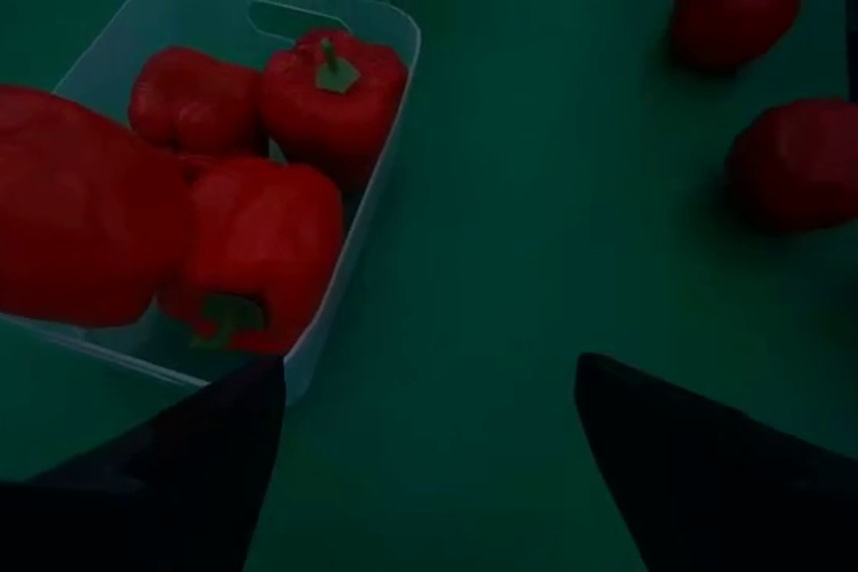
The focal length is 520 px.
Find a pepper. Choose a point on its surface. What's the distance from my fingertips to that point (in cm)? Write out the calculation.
Where the fingertips would meet: pixel (437, 381), depth ≈ 11.0 cm
Pepper: pixel (34, 215), depth ≈ 15.3 cm
Ahead = object depth − fingertip depth = 15.3 − 11.0 = 4.3 cm
Right of the fingertips ≈ -11.7 cm
Down from the fingertips ≈ -4.2 cm
Total distance = √(ahead² + right² + down²) = √(4.3² + (-11.7)² + (-4.2)²) = 13.2 cm
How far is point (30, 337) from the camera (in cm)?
25.5
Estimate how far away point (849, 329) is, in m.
0.278
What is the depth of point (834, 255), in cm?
29.9
